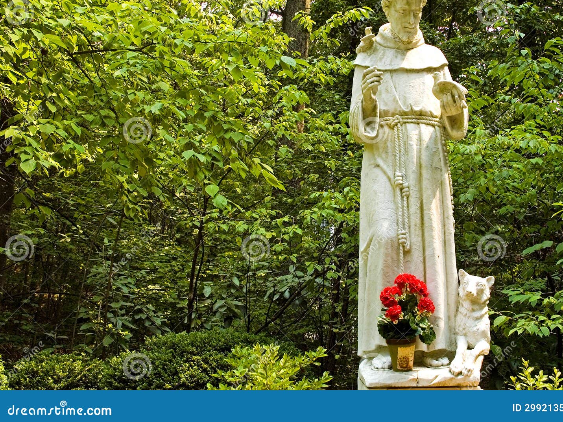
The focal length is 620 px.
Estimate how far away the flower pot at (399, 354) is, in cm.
381.2
